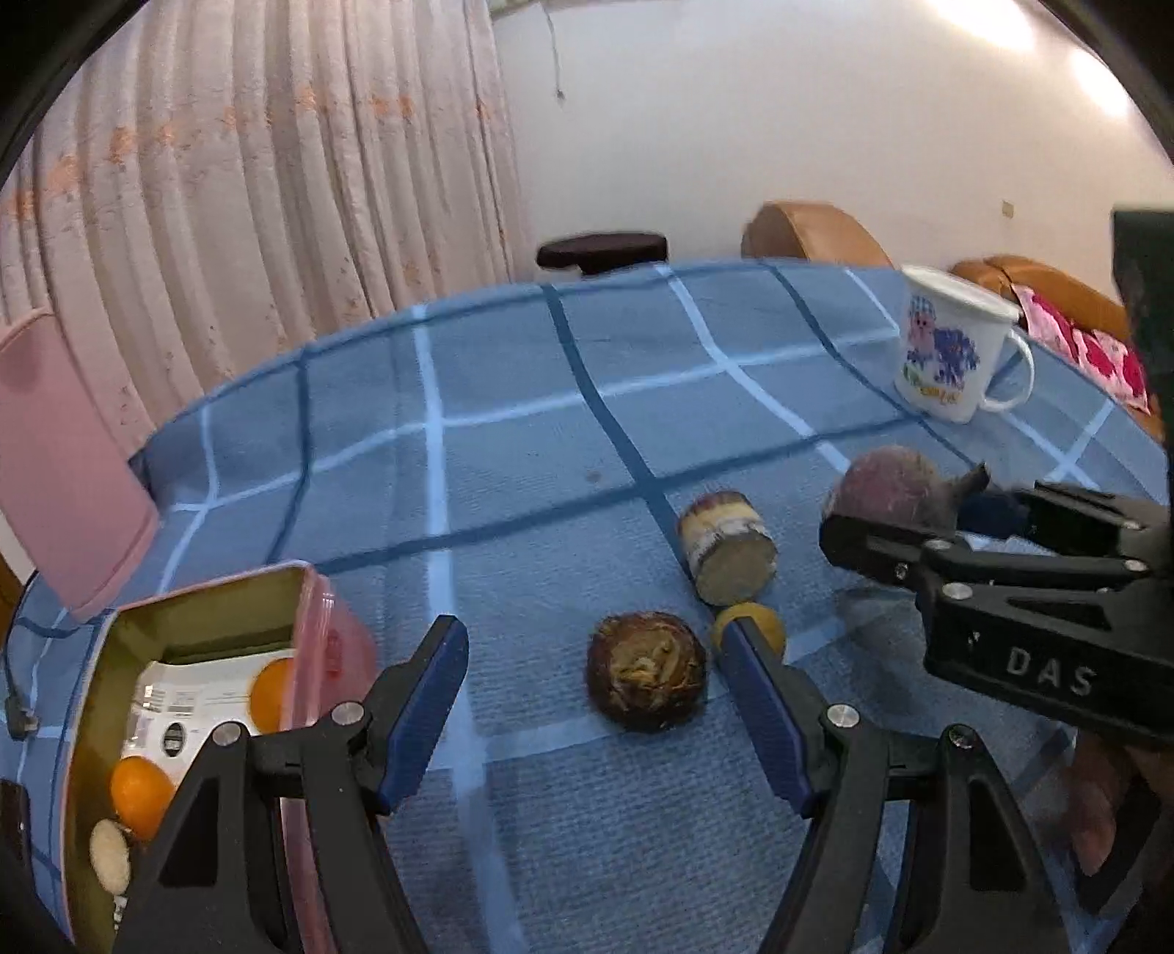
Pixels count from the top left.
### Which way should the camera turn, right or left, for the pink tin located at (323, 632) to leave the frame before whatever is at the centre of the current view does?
Right.

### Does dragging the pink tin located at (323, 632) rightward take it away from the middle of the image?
No.

